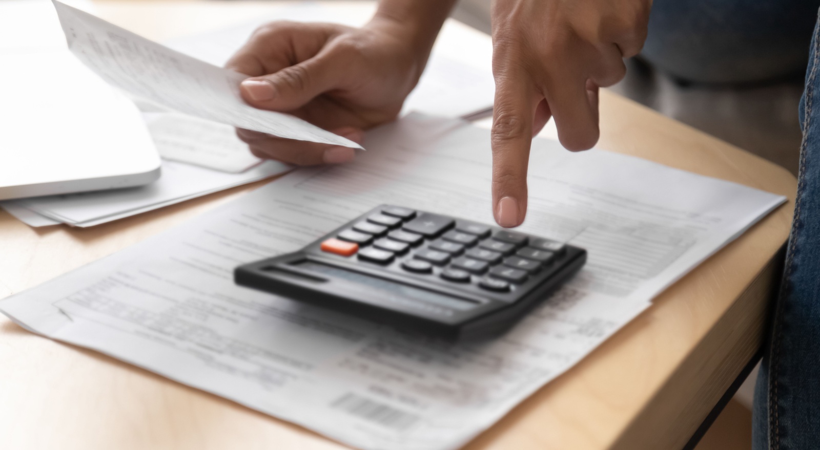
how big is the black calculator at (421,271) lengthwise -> around 14.5 centimetres
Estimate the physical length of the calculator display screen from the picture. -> Estimated 7.5 centimetres.
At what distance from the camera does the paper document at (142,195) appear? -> Roughly 56.8 centimetres from the viewpoint.
